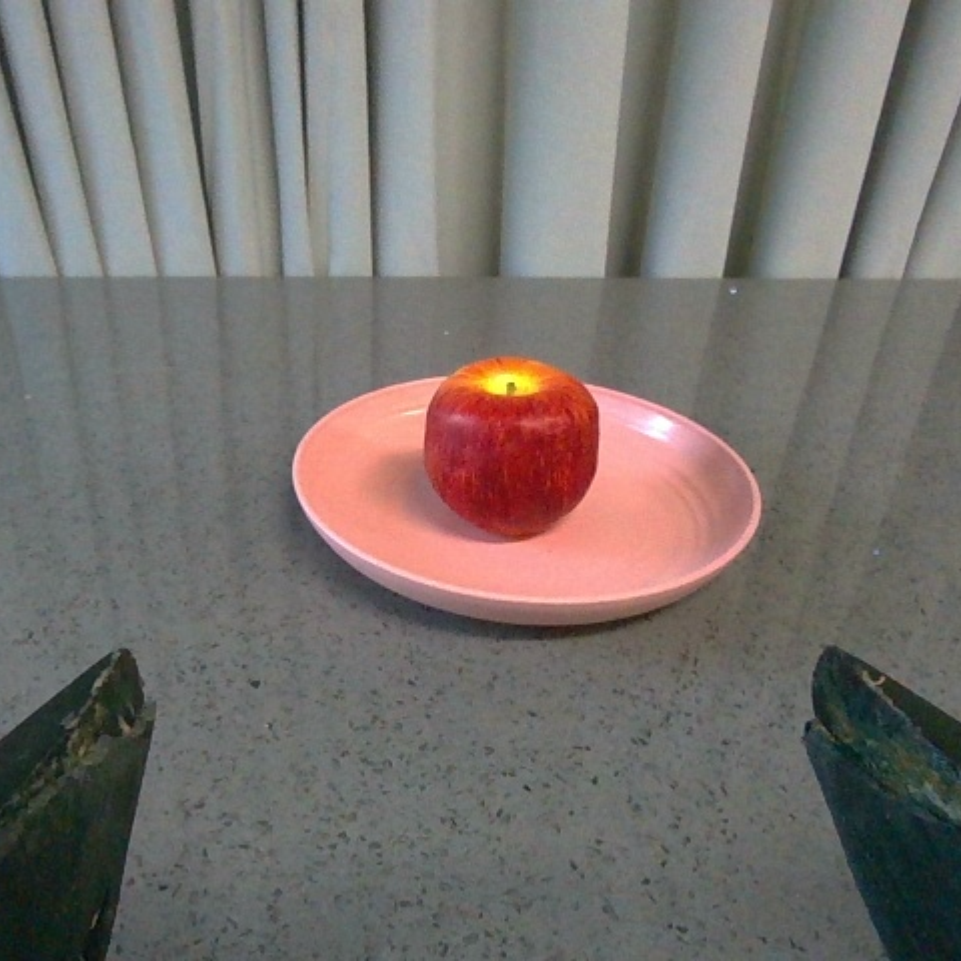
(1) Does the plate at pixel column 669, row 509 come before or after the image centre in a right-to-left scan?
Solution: before
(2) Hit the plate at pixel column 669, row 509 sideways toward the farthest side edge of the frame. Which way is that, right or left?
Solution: left
